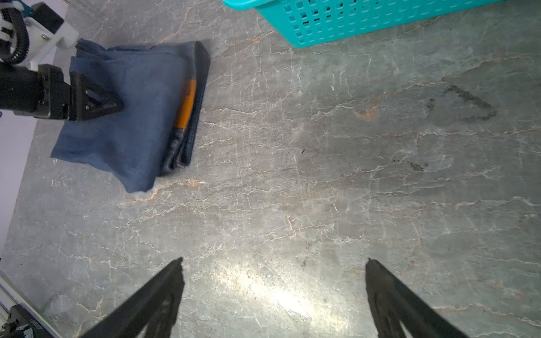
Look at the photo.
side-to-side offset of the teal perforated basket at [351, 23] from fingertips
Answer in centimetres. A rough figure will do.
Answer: Right by 8 centimetres
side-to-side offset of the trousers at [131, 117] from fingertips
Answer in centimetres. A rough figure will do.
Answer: Left by 21 centimetres
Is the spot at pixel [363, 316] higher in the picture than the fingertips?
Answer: No
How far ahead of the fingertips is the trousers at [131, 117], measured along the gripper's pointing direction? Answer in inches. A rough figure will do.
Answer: 9 inches
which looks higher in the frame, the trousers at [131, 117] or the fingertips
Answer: The trousers at [131, 117]
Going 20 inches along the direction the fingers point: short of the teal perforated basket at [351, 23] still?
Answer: No
